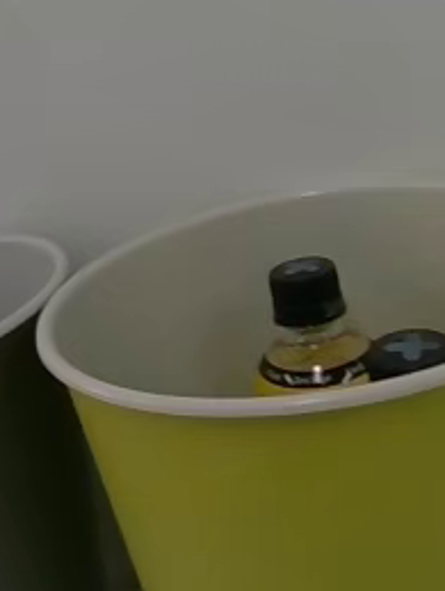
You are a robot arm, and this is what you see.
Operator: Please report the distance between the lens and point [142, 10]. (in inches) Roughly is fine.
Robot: about 16 in
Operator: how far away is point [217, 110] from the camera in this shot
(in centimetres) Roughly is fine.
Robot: about 42 cm
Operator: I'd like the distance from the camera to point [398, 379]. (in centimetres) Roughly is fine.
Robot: about 25 cm
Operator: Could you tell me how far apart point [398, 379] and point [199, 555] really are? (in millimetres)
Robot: about 91 mm
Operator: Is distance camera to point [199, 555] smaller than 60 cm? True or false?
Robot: true
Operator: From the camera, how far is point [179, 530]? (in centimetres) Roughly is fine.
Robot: about 29 cm
